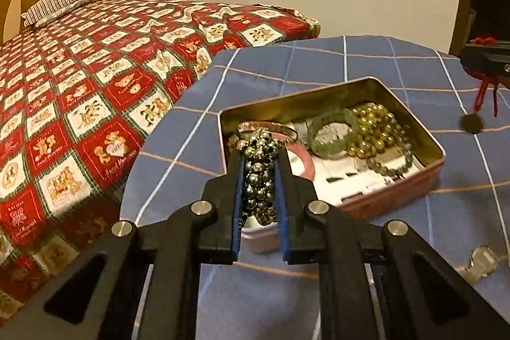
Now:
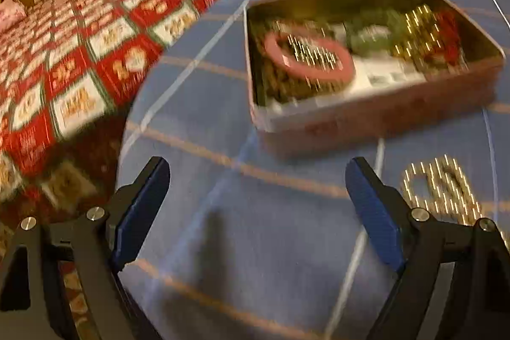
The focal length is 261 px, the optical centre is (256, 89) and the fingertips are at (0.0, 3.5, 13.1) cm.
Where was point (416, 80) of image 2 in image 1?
[367, 183]
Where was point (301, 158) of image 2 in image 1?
[273, 251]
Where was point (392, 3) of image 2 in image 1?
[349, 96]
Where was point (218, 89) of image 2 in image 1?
[199, 188]
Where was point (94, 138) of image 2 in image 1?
[81, 216]
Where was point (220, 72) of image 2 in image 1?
[199, 171]
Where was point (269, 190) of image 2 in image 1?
[249, 275]
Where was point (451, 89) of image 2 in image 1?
[397, 190]
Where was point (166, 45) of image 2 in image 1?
[143, 132]
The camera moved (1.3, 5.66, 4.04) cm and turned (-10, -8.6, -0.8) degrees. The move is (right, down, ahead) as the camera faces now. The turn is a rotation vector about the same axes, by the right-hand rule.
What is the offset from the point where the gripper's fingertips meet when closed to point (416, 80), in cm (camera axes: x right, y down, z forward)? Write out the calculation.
In image 1: (367, 183)
Lens distortion: too large to triangulate
Depth ≈ 13.6 cm
Right of the camera ≈ 9.6 cm
Down from the camera ≈ -0.5 cm
From the fingertips = (right, down, depth) − fingertips = (9.6, -0.5, 13.6) − (0.0, 3.5, 13.1) = (9.6, -4.0, 0.5) cm
Would the fingertips close on that exact spot? no
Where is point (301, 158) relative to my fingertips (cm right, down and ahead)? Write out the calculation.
In image 1: (273, 251)
Lens distortion: too large to triangulate
Depth ≈ 16.9 cm
Right of the camera ≈ 3.1 cm
Down from the camera ≈ 4.6 cm
From the fingertips = (right, down, depth) − fingertips = (3.1, 4.6, 16.9) − (0.0, 3.5, 13.1) = (3.1, 1.1, 3.8) cm
Would the fingertips close on that exact spot? no
